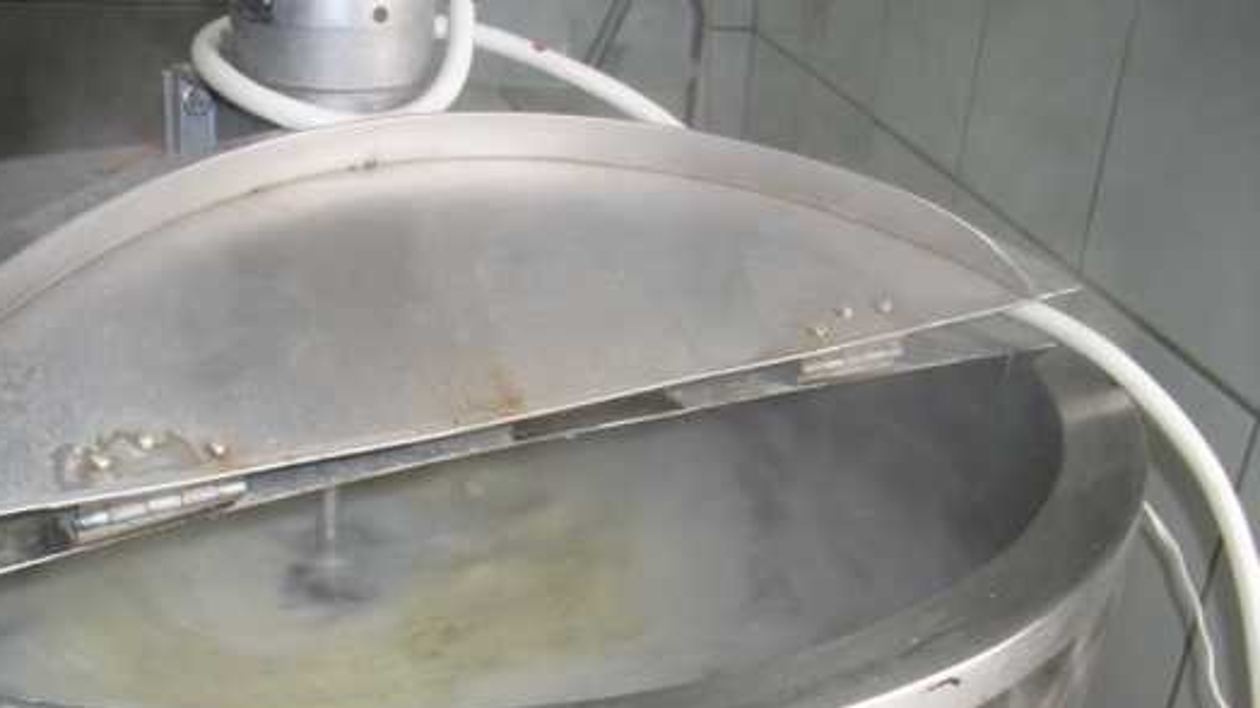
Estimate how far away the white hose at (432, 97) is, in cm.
68.1
